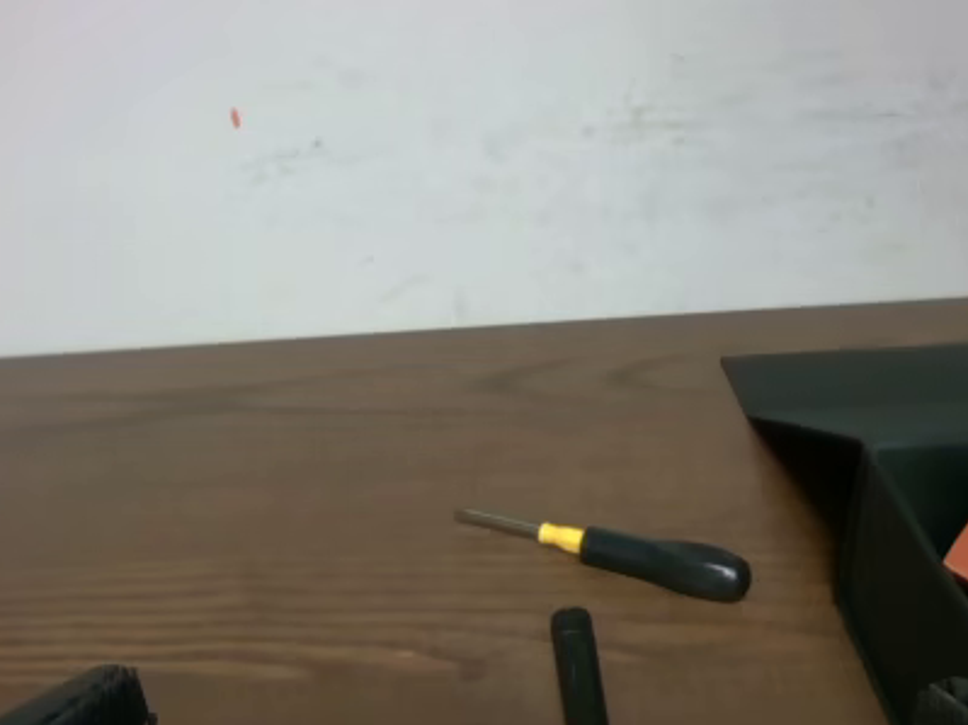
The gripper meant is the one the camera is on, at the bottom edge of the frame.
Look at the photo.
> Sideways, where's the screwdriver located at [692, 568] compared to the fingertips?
Right by 7 centimeters.
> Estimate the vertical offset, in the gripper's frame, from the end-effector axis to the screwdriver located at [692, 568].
Down by 13 centimeters.
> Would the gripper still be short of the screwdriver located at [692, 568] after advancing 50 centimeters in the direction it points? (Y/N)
N.
